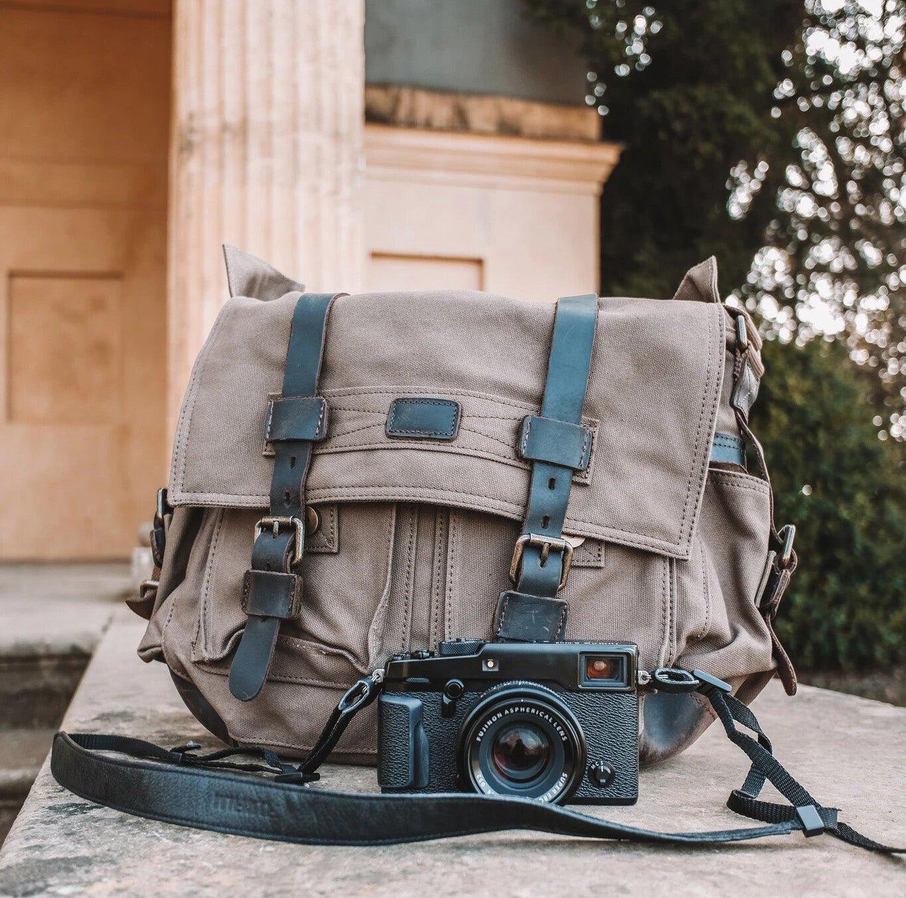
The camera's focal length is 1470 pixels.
From the lens, the metal buckle located at x=545, y=553 is about 0.849 meters away.
From the look of it, the camera grip is 0.804 meters from the camera.
Seen from the camera, the surface at x=686, y=637 lies at a depth of 0.858 meters.
The estimated depth of the surface at x=574, y=448 from the camera is 0.868 meters.
